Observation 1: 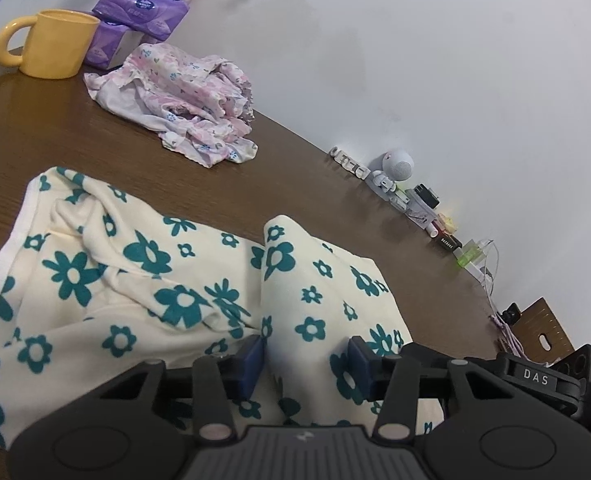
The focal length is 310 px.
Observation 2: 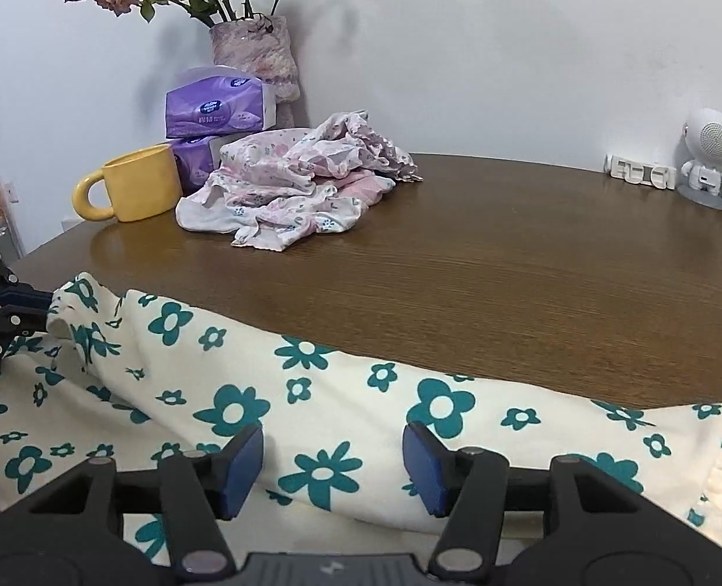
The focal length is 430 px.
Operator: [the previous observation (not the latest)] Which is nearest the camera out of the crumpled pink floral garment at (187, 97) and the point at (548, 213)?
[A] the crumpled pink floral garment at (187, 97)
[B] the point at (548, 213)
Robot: [A]
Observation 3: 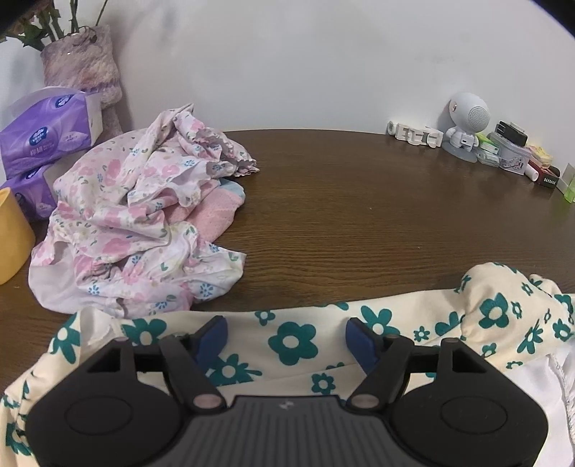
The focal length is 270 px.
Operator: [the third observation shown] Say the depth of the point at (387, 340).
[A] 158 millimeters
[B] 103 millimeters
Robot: [B]
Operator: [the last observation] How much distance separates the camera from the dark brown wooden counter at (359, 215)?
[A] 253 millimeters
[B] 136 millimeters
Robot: [A]
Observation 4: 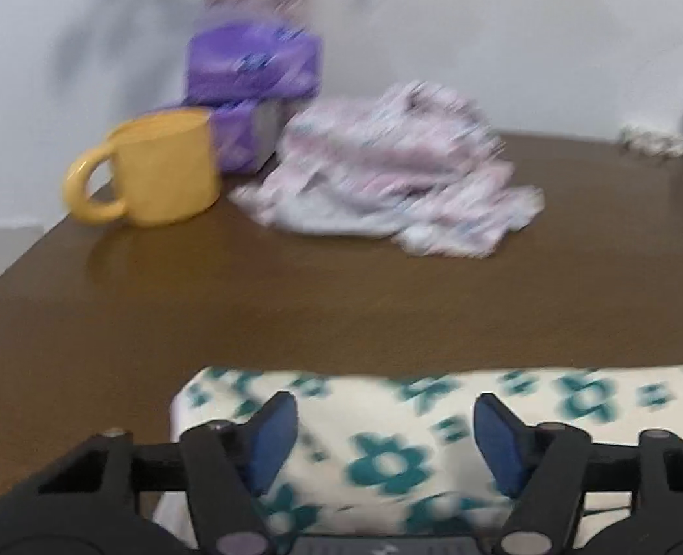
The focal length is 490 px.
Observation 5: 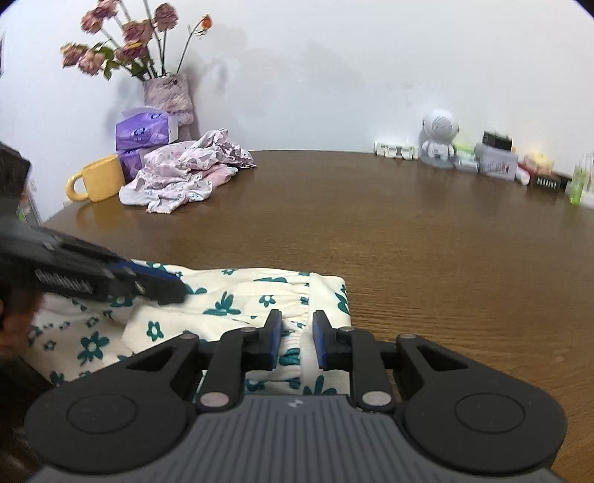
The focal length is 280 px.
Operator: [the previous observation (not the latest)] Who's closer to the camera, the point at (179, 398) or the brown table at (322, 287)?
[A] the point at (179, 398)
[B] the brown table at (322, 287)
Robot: [A]
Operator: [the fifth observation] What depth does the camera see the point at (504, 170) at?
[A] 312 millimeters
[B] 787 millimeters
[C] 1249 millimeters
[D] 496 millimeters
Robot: [D]
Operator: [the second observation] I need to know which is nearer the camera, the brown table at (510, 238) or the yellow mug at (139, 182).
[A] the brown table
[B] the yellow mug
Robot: [A]
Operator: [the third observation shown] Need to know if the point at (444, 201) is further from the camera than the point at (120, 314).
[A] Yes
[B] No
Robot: [A]
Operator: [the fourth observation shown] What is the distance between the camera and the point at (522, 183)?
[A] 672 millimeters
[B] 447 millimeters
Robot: [B]
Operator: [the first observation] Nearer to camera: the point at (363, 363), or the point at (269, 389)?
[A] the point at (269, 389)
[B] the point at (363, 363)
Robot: [B]
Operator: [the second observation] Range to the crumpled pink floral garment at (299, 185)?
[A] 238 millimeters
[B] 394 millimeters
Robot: [B]
